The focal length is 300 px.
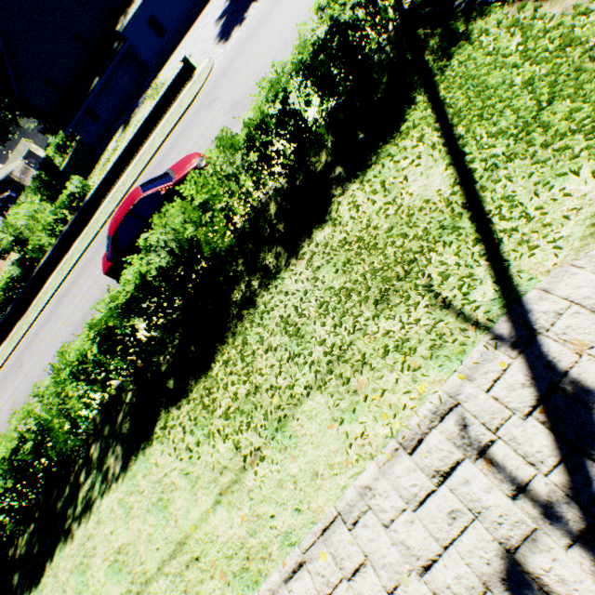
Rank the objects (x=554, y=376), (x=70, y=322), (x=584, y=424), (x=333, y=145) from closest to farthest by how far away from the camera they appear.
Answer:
(x=584, y=424) < (x=554, y=376) < (x=333, y=145) < (x=70, y=322)

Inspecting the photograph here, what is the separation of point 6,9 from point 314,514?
42.7 meters

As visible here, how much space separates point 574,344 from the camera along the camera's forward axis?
301 centimetres

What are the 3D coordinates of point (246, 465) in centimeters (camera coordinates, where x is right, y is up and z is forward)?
(-81, -268, 475)

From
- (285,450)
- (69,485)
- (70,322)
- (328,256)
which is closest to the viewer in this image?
(285,450)

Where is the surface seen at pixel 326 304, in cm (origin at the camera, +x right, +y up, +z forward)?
(50, -12, 505)

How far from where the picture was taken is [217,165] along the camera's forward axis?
229 inches

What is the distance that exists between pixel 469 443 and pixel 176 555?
4.95 m

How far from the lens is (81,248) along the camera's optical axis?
17078 millimetres

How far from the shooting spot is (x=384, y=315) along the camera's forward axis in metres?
4.34

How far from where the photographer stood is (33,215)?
71.5 feet

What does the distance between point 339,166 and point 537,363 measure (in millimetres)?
4967

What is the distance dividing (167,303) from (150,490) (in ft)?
12.4

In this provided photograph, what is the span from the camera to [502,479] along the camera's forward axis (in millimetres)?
2930

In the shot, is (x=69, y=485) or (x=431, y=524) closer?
(x=431, y=524)

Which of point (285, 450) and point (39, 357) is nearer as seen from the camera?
point (285, 450)

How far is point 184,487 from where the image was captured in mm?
5344

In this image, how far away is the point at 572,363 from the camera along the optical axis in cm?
296

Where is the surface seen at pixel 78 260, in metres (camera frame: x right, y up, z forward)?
(-12.26, 2.06, 16.66)

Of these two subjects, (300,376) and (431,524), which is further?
(300,376)

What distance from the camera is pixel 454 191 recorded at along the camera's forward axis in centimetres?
442

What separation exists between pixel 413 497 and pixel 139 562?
515cm

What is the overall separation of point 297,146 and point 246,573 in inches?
294
